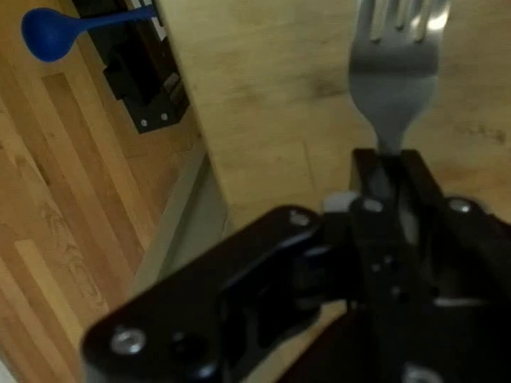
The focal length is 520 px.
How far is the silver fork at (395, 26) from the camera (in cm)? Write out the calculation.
True size ≈ 2.7 cm
Opposite edges: (357, 19), (442, 35)
Size in the image = √((442 − 357)² + (35 − 19)²) = 86 px
Distance from the camera = focal length × true size ÷ size in the image = 520 × 2.7 ÷ 86 = 16.3 cm
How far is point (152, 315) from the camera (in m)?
0.090
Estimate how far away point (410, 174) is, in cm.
14.8
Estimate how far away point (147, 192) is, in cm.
130.6
